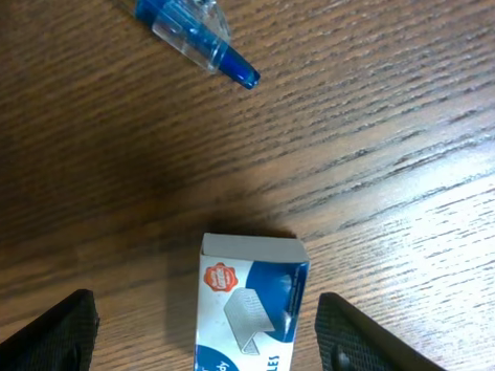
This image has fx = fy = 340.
measured fingertip distance to the blue pen: 8 cm
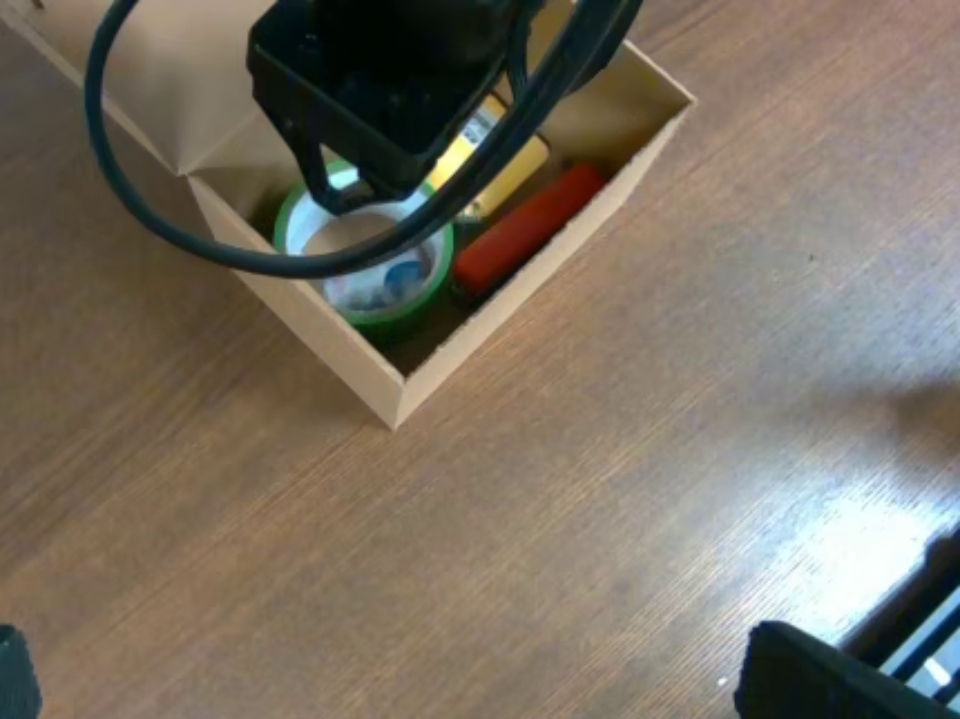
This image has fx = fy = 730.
measured fingertip distance to the green tape roll: 30 cm
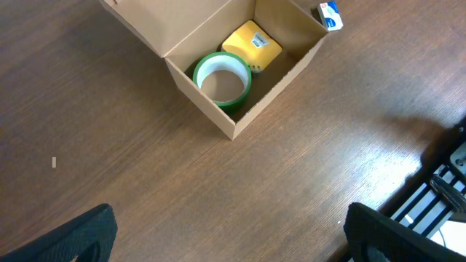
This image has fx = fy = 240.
measured fingertip distance to the green tape roll: 33 cm
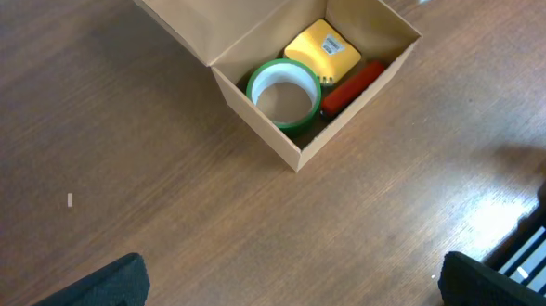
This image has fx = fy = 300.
measured fingertip distance to the green tape roll: 33 cm
